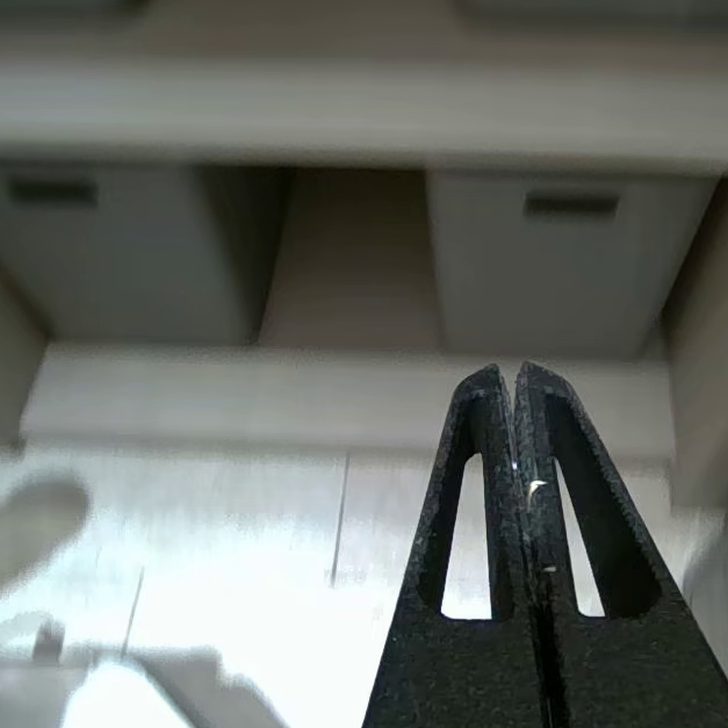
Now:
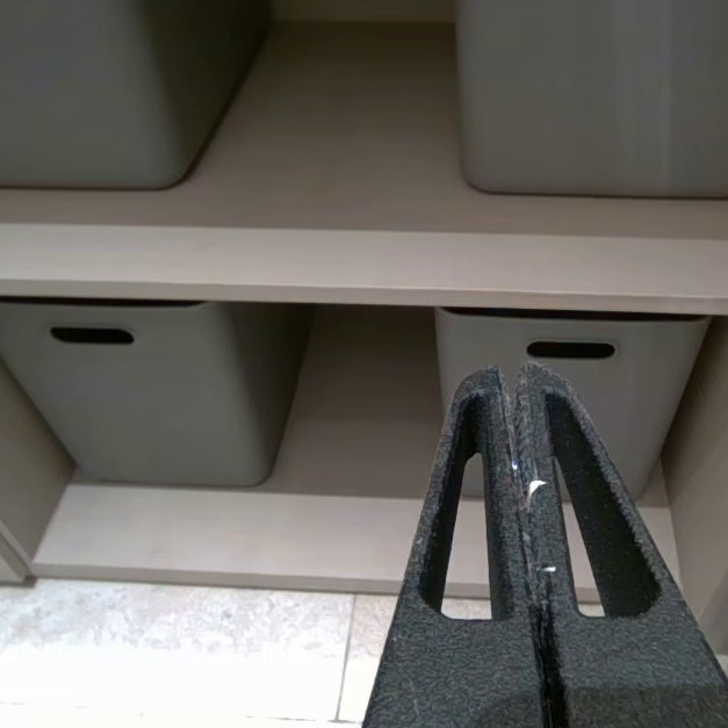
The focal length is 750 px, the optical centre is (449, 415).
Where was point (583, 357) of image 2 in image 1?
[584, 211]
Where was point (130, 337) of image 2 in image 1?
[96, 199]
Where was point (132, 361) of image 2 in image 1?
[102, 225]
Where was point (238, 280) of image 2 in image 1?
[207, 131]
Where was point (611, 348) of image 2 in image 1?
[613, 202]
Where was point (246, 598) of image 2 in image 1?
[239, 459]
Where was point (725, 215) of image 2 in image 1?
out of view
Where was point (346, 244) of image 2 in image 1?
[325, 87]
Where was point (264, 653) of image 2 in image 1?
[259, 515]
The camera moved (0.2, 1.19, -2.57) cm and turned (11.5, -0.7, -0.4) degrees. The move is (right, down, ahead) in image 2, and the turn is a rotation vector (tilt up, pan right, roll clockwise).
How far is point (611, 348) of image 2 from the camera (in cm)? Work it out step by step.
In image 1: (613, 202)
Lens distortion: small
Without the rotation = (613, 202) rotated by (-11.5, 0.7, 0.4) degrees = (618, 359)
Parallax in y = 359 − 348 = 11 px
Pixels from centre = 359 − 415 = -56 px
Depth = (focal length × move down − pixels from centre × move ahead) / parallax = (750 × 1.19 − (-56) × (-2.57)) / 11 = (892.5 − 143.92) / 11 = 748.58 / 11 = 68.1 cm
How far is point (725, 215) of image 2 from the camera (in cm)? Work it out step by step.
In image 1: out of view, so can't triangulate
Depth ≈ 56.7 cm
